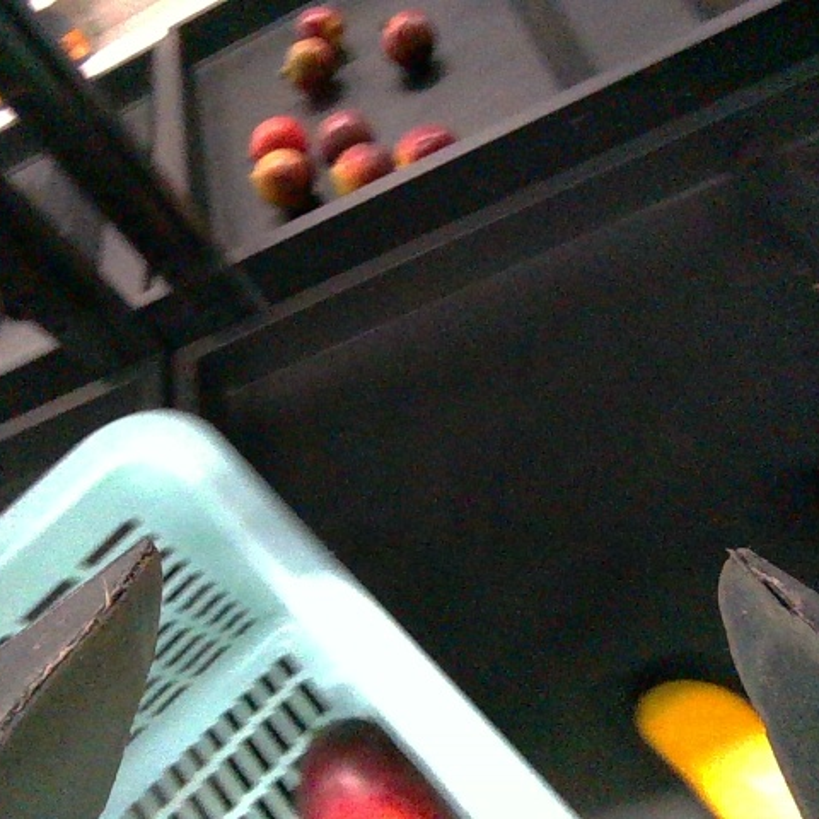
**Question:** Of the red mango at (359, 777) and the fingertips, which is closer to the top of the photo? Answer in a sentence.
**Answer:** The fingertips are closer to the top edge than the red mango at (359, 777).

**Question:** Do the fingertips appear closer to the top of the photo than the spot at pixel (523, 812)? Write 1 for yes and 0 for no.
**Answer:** 1.

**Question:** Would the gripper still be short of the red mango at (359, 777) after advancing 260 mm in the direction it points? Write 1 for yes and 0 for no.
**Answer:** 0

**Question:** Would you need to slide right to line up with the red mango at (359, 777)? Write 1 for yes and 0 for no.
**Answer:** 0

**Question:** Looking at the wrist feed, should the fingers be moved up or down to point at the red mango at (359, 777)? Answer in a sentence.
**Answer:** I'd say down.

